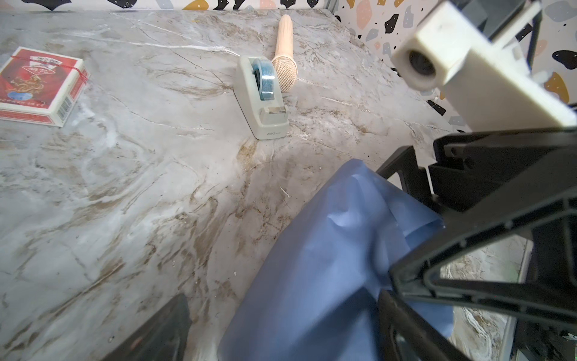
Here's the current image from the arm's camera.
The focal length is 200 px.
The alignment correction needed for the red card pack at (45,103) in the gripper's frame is 10 inches left and 3 inches up.
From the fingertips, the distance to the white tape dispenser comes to 10 inches.
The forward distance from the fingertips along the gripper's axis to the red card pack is 7 inches.
